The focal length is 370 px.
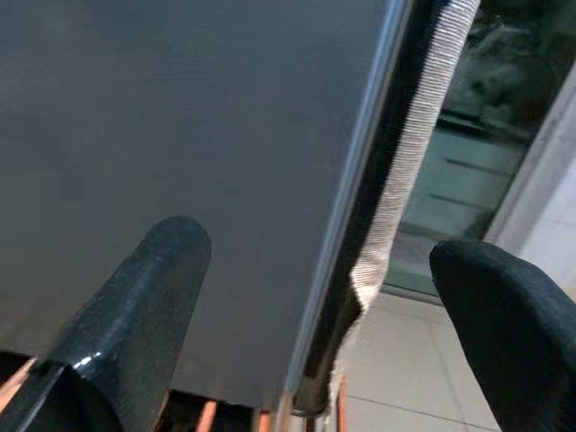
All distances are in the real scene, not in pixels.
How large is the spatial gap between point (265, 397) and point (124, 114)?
0.208 meters

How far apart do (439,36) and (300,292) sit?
0.493ft

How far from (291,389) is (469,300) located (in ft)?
0.665

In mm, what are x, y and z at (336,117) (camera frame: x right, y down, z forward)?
(21, -50, 176)

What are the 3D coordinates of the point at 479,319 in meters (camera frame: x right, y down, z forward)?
(0.041, 0.021, 0.081)

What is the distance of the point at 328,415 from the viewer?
263 mm

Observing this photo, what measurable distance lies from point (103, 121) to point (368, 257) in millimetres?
163

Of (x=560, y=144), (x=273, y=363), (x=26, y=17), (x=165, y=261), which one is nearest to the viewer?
(x=165, y=261)

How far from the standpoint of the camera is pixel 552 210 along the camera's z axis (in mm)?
1205

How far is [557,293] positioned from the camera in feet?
0.222

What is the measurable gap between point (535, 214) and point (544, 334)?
1.392 metres

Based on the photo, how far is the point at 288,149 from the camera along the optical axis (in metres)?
0.185

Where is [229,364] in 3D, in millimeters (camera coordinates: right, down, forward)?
(-43, 98, 252)

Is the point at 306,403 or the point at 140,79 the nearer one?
the point at 140,79

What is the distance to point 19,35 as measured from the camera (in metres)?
0.172

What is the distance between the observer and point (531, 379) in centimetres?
6.4

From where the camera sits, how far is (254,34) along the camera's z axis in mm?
164

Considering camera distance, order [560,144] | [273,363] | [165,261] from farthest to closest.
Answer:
[560,144] > [273,363] > [165,261]

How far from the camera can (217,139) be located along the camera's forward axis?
18.6 centimetres

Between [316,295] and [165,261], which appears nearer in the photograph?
[165,261]

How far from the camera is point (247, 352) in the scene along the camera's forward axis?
246 mm
